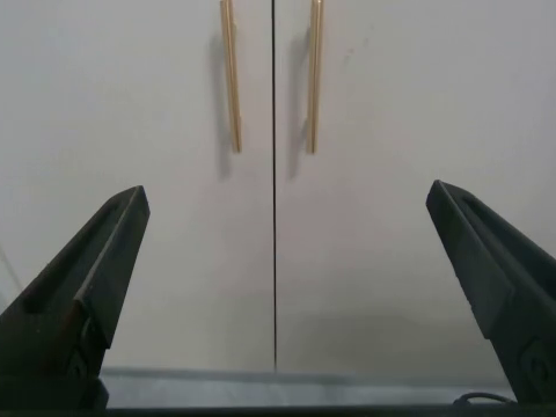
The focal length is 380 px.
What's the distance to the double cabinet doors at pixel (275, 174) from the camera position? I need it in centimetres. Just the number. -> 44.8
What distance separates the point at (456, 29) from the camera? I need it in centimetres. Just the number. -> 35.7
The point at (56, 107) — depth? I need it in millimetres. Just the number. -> 393
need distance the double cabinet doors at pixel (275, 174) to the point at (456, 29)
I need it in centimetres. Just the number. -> 23.0
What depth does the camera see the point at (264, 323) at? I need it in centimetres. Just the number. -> 61.5
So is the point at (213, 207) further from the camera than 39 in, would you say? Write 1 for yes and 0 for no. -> 0
